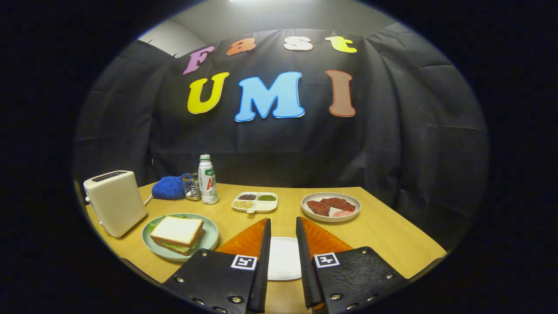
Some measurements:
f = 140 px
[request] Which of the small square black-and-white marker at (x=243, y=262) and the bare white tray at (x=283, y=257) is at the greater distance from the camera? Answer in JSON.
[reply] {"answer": "bare white tray"}
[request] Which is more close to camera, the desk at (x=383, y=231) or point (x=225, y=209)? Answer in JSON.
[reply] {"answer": "desk at (x=383, y=231)"}
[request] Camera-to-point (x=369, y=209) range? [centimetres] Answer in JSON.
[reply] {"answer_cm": 42.4}
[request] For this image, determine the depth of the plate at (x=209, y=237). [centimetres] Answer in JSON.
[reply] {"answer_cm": 25.2}
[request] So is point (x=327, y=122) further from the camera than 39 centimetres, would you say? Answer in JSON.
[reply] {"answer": true}
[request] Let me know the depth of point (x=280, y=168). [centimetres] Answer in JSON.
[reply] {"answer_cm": 69.4}
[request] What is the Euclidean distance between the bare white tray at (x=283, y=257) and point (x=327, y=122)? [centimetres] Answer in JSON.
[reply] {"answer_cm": 65.0}
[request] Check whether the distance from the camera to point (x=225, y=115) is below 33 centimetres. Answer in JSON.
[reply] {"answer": false}
